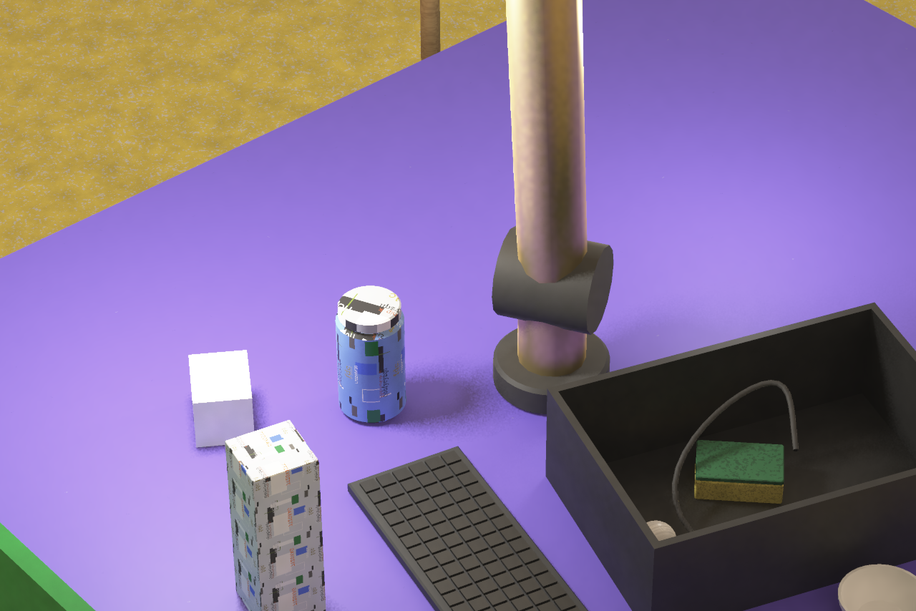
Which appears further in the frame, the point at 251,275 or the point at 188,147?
the point at 188,147

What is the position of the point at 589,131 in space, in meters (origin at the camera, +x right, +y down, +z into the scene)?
(0.162, -0.215, 3.452)

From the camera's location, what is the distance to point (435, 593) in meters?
2.791

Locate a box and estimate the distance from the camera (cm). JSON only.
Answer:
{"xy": [276, 520], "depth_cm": 268.7}

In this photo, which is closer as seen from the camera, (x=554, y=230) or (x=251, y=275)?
(x=554, y=230)

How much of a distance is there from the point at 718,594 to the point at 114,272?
868mm

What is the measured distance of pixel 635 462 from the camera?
2.961m

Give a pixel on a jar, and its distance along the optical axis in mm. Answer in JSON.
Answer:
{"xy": [371, 354], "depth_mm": 2952}

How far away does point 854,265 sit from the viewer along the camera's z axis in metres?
3.234

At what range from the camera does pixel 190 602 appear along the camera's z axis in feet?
9.196

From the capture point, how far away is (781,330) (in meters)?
2.949

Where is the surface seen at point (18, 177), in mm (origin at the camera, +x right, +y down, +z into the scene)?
(-741, -217, 4727)

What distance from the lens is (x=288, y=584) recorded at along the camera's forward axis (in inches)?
108.05

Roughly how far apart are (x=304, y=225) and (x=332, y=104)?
0.843ft

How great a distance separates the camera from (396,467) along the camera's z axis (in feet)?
9.647

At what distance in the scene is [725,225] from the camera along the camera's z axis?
10.820ft

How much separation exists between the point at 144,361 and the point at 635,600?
660 millimetres

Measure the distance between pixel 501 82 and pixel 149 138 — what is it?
1.404m
